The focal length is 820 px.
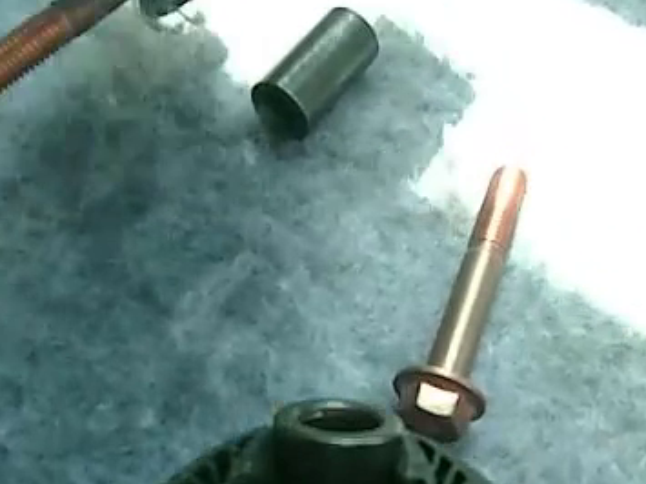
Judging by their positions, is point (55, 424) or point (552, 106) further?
point (552, 106)

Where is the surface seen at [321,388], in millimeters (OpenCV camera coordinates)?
(0, 32, 180)

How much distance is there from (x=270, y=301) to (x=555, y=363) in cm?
6.8

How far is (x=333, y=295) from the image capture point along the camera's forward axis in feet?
0.630

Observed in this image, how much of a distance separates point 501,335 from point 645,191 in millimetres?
61

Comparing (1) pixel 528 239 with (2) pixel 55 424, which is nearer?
(2) pixel 55 424

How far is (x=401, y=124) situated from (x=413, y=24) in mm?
36

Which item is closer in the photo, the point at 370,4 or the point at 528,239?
the point at 528,239

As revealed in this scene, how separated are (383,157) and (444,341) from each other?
5.7 cm

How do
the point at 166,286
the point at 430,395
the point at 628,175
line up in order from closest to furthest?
the point at 430,395 < the point at 166,286 < the point at 628,175

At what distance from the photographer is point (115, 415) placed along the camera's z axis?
175 millimetres

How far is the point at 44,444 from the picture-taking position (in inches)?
6.73

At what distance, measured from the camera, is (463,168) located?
0.700 feet

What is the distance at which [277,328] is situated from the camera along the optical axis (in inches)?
7.36

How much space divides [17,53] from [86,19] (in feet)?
0.059

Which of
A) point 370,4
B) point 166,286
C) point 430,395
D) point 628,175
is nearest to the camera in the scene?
point 430,395

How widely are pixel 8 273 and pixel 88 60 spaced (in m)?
0.064

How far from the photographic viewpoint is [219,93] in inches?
8.68

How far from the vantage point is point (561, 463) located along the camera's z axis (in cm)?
17.4

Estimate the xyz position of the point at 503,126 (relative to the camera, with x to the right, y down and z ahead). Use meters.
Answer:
(0.049, -0.031, 0.221)

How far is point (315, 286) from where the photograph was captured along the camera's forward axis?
19.3 centimetres

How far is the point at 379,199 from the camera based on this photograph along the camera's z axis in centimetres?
20.7

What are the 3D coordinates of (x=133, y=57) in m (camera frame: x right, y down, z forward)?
(-0.050, -0.048, 0.225)
